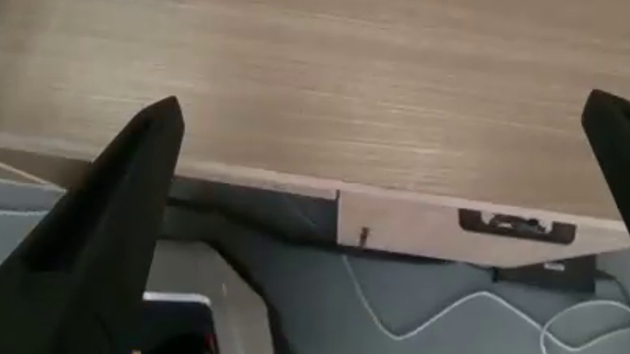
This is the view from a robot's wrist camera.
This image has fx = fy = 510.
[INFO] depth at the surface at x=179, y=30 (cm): 40
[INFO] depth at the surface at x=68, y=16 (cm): 40
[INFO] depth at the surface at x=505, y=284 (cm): 112
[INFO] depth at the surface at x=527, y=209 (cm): 37
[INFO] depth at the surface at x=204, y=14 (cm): 40
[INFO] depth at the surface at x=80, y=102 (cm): 39
